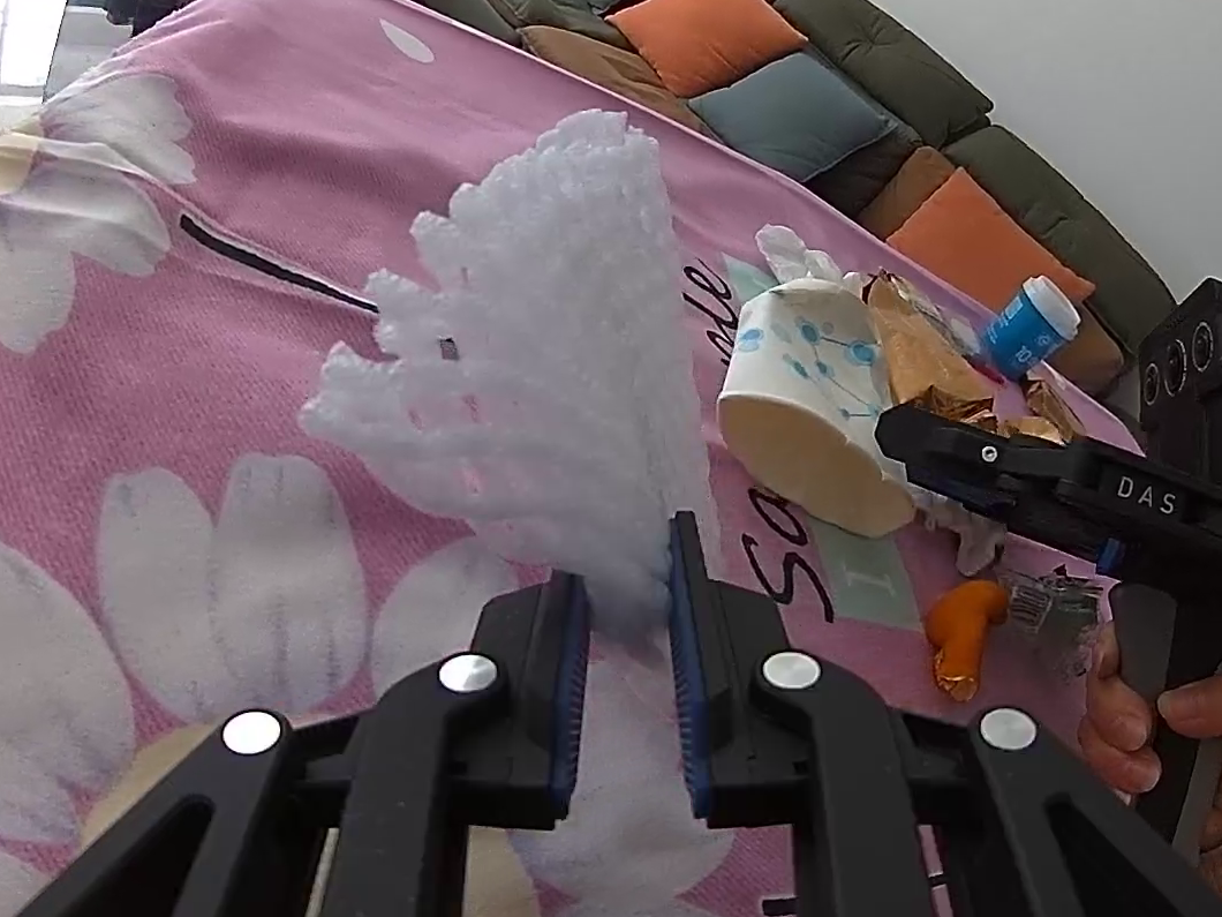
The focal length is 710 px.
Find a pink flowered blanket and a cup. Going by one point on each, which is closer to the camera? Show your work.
Pink flowered blanket: at (37, 524), depth ≈ 9.4 cm
Cup: at (805, 393), depth ≈ 23.0 cm
Depths: 9.4 < 23.0
Closer to the camera: pink flowered blanket
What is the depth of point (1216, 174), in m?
1.263
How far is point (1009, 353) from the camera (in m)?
0.513
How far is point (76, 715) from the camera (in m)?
0.077
